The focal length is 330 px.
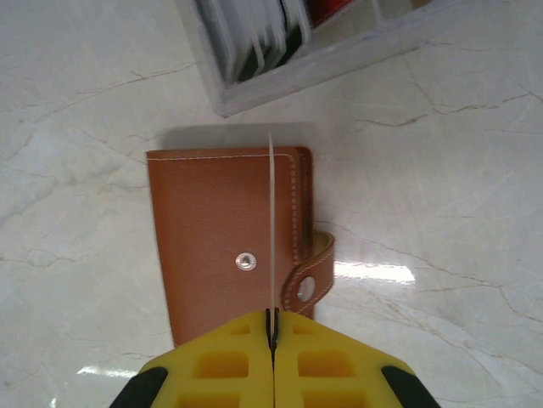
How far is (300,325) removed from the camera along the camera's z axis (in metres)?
0.080

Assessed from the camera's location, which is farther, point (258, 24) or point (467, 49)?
point (467, 49)

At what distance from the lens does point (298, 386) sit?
0.186 feet

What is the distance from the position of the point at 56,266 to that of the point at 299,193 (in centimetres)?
15.7

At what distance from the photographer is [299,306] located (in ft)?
0.434

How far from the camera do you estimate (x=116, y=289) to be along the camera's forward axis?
196mm

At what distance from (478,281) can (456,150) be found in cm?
6.5

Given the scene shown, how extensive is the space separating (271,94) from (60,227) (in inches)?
5.61

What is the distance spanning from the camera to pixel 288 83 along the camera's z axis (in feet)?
0.490

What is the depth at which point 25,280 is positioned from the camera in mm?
207

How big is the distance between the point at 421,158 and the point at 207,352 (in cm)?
12.4

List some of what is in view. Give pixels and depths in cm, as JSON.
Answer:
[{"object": "card holder", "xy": [225, 246], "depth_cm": 15.7}, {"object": "strap", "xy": [310, 280], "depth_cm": 13.6}]

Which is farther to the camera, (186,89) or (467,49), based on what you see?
(186,89)

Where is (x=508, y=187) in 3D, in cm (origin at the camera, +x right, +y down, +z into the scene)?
(10.6, -0.8, 14.5)

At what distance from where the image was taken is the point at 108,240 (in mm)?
188

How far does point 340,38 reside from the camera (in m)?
0.141

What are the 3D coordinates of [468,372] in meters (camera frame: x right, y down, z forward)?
(0.104, 0.087, 0.171)

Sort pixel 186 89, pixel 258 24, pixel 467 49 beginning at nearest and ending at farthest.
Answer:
1. pixel 258 24
2. pixel 467 49
3. pixel 186 89
